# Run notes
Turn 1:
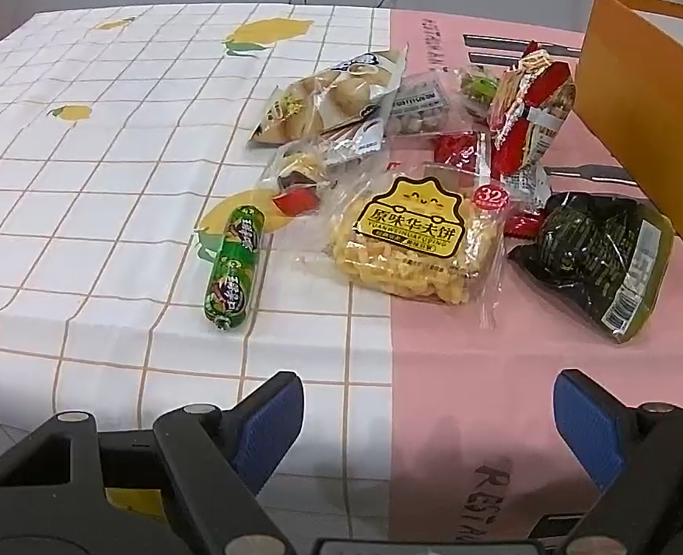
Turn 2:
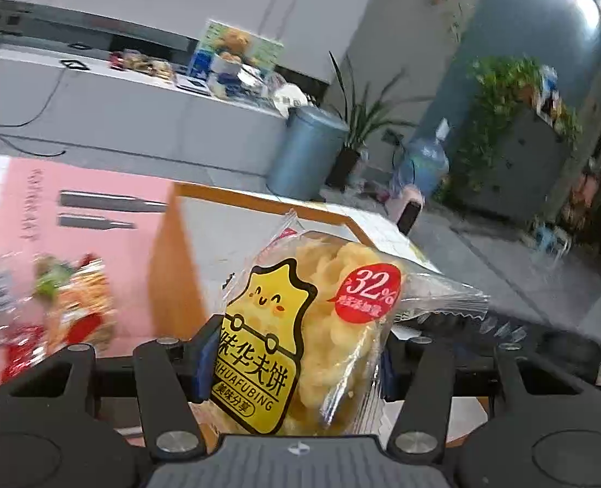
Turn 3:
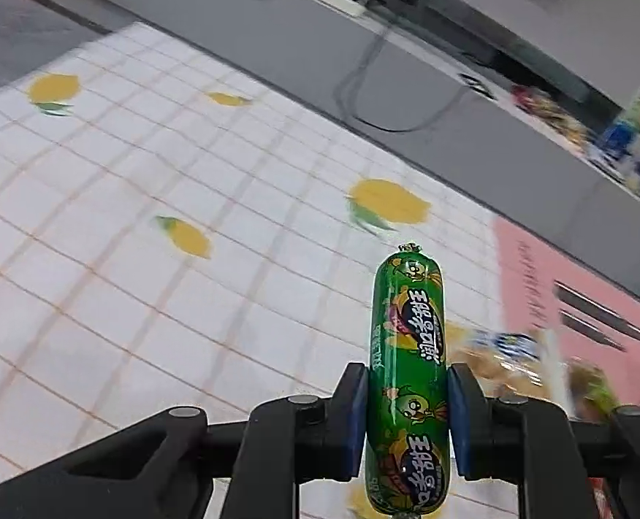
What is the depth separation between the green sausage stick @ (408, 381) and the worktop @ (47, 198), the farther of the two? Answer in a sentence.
Depth-wise, the worktop @ (47, 198) exceeds the green sausage stick @ (408, 381) by 222 mm.
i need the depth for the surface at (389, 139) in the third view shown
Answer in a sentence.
The surface at (389, 139) in the third view shown has a depth from the camera of 1617 mm.
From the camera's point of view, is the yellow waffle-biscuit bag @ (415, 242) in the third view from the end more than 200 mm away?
Yes
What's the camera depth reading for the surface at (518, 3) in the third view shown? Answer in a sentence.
The distance from the camera to the surface at (518, 3) in the third view shown comes out to 1518 mm.
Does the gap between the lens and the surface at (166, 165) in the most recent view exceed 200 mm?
Yes
